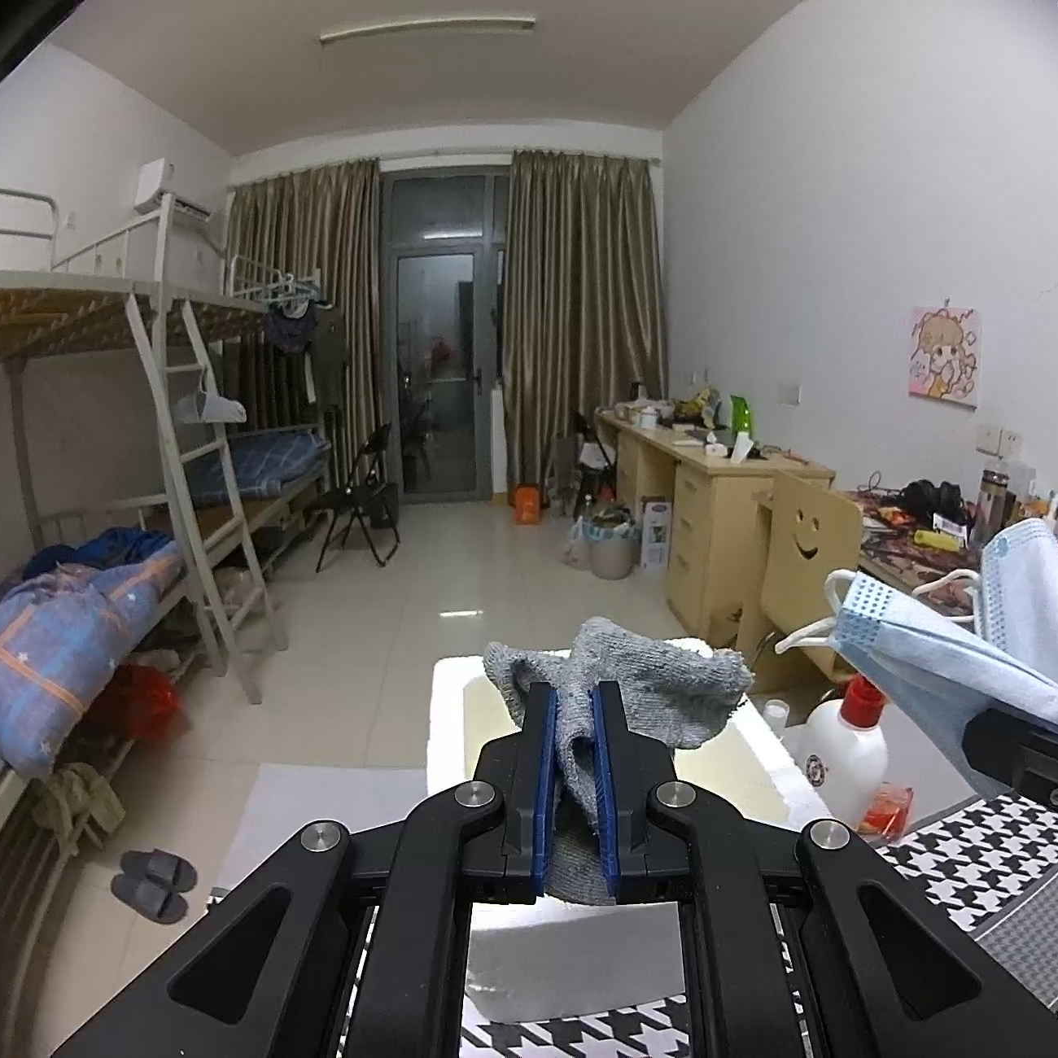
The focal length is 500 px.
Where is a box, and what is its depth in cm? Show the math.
Pixel: (656, 523)
Edges: (654, 568), (657, 499)
Size in the image = sqrt((657 - 654)^2 + (568 - 499)^2) = 69 px
True size: about 35.9 cm
Depth = focal length * true size / size in the image = 500 * 35.9 / 69 = 260.1 cm
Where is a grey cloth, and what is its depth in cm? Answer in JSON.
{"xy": [679, 696], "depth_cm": 14.4}
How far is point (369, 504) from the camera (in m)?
2.988
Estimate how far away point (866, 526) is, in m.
1.078
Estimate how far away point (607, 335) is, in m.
3.357
